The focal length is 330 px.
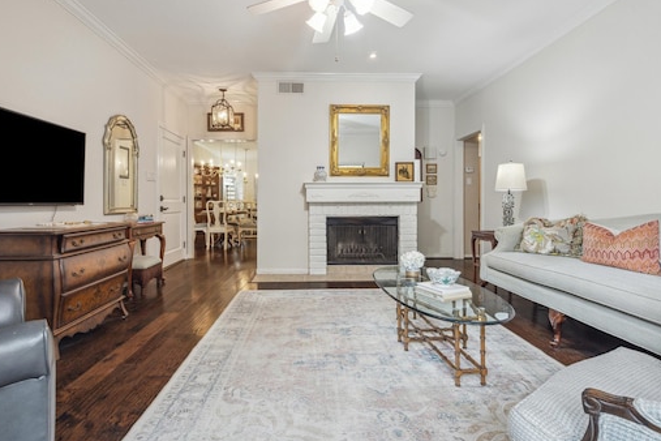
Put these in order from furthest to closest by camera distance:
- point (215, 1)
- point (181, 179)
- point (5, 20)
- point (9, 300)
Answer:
point (181, 179) > point (215, 1) > point (5, 20) > point (9, 300)

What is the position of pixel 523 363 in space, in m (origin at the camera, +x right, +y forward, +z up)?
(1.17, 2.12, -0.86)

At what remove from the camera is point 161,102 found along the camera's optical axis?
444 centimetres

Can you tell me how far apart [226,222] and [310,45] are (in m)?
4.25

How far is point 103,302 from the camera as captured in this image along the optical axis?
8.18 ft

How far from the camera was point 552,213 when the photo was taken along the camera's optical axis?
3660 millimetres

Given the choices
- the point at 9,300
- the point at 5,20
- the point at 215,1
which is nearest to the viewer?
the point at 9,300

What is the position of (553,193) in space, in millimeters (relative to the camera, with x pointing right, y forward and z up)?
(2369, 3606, 303)

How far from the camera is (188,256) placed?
18.2ft

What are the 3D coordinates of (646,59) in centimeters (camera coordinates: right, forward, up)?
(242, 257, 125)

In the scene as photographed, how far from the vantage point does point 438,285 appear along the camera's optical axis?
6.83 ft

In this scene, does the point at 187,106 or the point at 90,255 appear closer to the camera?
the point at 90,255

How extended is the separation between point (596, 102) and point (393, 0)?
205cm

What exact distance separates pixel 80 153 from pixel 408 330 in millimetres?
3086

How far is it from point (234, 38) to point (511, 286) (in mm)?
3626

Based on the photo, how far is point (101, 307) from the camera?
2452 millimetres

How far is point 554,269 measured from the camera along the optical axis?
98.6 inches

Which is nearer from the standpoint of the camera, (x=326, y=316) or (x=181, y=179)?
(x=326, y=316)

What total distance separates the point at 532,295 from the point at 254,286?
2.76m

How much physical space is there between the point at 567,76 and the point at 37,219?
16.2 feet

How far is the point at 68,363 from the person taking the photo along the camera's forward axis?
201 centimetres

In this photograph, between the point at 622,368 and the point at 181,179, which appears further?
the point at 181,179

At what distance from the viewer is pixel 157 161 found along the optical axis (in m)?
4.36
